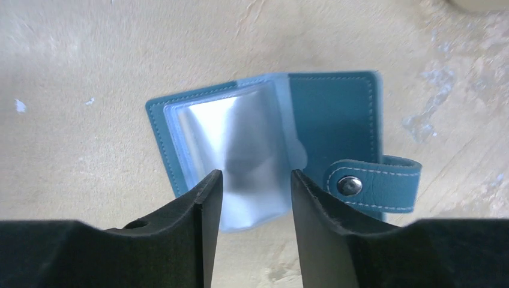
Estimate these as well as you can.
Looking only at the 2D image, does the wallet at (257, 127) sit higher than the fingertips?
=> yes
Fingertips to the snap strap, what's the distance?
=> 6.2 cm
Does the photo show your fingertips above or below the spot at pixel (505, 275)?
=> above
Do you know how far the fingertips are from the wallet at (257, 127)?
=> 3.0 cm
